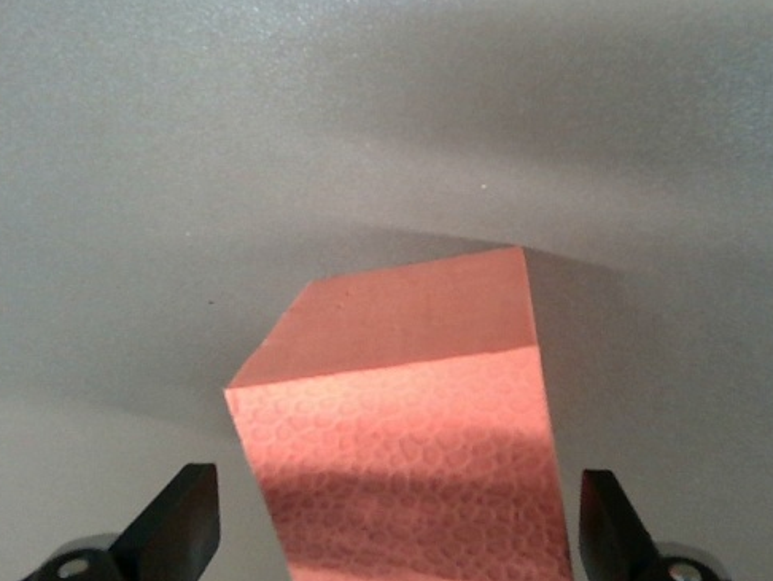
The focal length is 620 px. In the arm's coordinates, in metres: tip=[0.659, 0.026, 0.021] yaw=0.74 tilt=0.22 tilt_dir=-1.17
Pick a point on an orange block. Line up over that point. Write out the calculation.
Orange block: at (390, 403)
Going straight down, the gripper lands at: (400, 501)
Offset right in the picture ≈ 0.005 m
Offset up in the picture ≈ 0.051 m
Picture right, in the arm's axes = (cos(yaw), sin(yaw)) = (cos(0.74), sin(0.74)) = (0.738, 0.674)
Picture up, in the arm's axes = (-sin(yaw), cos(yaw)) = (-0.674, 0.738)
Move = offset right × picture right + offset up × picture up = 0.005 × (0.738, 0.674) + 0.051 × (-0.674, 0.738) = (-0.031, 0.041) m
Target = tip + move = (0.659, 0.026) + (-0.031, 0.041) = (0.628, 0.067) m
Length of the move = √((-0.031)² + 0.041²) = 0.051 m
Lined up already (within 0.02 m)? 0.051 ≥ 0.02, so no
